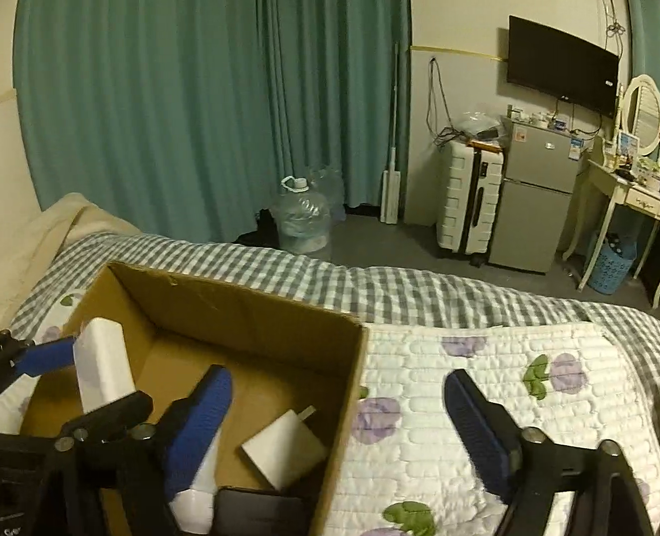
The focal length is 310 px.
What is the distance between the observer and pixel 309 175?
1.841 meters

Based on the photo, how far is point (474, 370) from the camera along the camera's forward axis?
241 mm

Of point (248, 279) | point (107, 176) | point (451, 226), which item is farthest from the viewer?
point (451, 226)

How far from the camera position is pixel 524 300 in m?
0.302

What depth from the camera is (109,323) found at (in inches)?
5.35

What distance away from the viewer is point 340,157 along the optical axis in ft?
6.167

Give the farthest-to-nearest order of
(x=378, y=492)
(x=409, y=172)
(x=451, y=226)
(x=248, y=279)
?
(x=409, y=172)
(x=451, y=226)
(x=248, y=279)
(x=378, y=492)

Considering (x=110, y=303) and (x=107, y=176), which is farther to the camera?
(x=107, y=176)

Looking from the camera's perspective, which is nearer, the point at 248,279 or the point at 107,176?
the point at 248,279

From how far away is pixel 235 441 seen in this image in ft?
0.681

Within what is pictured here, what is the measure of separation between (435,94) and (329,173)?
0.787 meters

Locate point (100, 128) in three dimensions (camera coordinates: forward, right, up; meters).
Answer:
(0.785, -0.820, 0.510)

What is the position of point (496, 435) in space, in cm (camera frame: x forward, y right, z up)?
(6.5, 4.5, -4.5)

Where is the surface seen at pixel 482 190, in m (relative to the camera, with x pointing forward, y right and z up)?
(1.279, 0.707, 0.369)

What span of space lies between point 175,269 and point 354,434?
1.008 ft

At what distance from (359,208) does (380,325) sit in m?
1.829

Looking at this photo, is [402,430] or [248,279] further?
[248,279]

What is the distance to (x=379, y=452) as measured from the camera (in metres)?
0.202

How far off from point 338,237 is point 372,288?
1511 millimetres

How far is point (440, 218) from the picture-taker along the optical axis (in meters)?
1.492

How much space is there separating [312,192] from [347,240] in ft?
1.489

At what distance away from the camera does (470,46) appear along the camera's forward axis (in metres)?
1.220

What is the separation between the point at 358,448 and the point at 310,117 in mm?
1938
